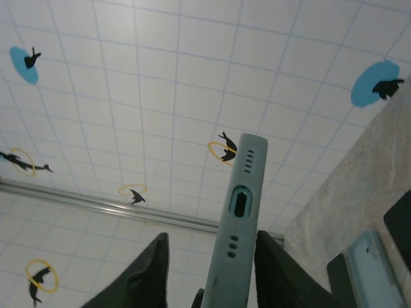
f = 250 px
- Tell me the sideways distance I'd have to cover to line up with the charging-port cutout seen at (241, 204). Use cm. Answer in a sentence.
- The arm's lateral step to align the jaws with the charging-port cutout seen at (241, 204) is 1.0 cm right.
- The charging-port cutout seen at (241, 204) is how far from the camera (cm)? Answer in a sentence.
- Relative to the camera, the charging-port cutout seen at (241, 204) sits at a depth of 9.1 cm.
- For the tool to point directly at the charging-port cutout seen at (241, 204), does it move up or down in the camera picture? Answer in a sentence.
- To point right at the charging-port cutout seen at (241, 204), the image-frame shift for the gripper is up.
